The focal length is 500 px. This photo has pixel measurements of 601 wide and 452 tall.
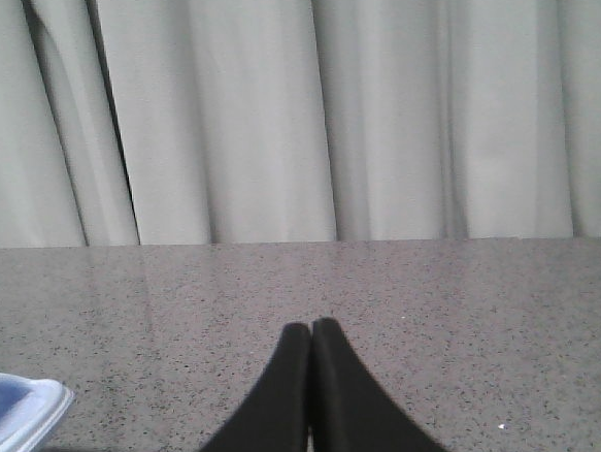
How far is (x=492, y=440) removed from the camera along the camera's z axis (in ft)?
1.007

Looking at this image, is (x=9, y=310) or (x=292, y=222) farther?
(x=292, y=222)

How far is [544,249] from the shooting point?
0.576 m

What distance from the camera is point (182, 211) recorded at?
0.652 m

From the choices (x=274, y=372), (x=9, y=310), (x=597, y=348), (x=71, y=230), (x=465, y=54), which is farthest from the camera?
(x=71, y=230)

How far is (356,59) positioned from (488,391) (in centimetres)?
39.9

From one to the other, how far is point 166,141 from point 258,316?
0.271 meters

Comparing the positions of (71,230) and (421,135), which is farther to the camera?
(71,230)

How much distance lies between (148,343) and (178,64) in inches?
13.22

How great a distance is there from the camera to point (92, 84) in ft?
2.012

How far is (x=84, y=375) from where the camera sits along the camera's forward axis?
1.319 feet

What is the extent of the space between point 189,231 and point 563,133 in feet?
1.542

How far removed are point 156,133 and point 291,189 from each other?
17.7cm

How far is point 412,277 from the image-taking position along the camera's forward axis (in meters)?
0.527

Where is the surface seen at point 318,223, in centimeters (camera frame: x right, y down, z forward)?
(2.2, -0.3, 63.8)

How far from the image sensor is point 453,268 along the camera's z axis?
1.782 feet

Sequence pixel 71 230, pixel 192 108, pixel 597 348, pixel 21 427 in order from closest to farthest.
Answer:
pixel 21 427 < pixel 597 348 < pixel 192 108 < pixel 71 230

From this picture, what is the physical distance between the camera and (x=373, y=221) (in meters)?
0.638

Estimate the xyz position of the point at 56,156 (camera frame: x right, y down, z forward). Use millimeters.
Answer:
(-313, -89, 659)

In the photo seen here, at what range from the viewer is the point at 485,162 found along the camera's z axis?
602 millimetres

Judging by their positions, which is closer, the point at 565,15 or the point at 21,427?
the point at 21,427

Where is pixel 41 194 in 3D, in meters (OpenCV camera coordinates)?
(-0.336, -0.041, 0.668)

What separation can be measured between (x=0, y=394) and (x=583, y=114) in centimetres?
60.9
